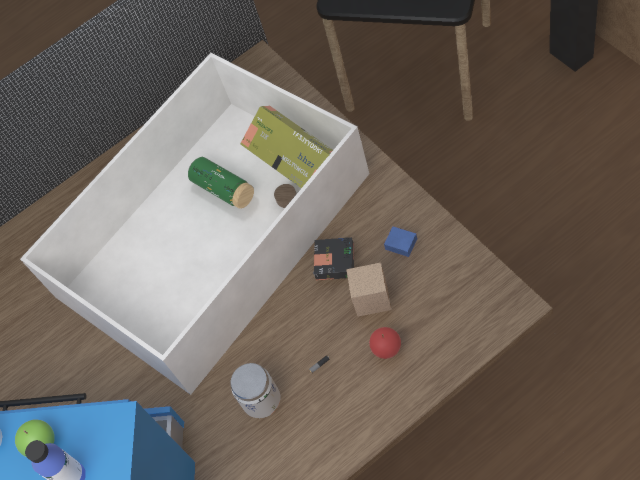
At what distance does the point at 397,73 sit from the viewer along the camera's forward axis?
10.471 feet

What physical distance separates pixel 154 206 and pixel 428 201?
0.602 meters

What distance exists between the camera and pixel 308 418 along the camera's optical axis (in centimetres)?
185.6

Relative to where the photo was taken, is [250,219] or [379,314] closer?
[379,314]

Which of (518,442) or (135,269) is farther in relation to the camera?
(518,442)

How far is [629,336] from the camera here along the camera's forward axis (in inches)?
102.54

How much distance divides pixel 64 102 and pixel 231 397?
732 millimetres

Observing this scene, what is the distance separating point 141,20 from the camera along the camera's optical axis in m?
2.085

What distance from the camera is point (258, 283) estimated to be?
193.6 centimetres

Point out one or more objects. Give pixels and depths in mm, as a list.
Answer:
- jar (220, 182): 2091 mm

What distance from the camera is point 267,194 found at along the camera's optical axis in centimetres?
212.6

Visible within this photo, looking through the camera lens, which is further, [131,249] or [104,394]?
[131,249]

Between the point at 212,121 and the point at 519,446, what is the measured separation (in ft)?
3.711

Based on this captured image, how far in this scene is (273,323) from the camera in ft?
6.464

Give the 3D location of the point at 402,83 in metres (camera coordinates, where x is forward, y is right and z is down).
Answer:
(3.167, 0.266, -0.504)

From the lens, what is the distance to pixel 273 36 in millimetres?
3372

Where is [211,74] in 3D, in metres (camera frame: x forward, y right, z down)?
(2.160, -0.238, -0.364)

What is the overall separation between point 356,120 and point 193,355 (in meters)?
1.445
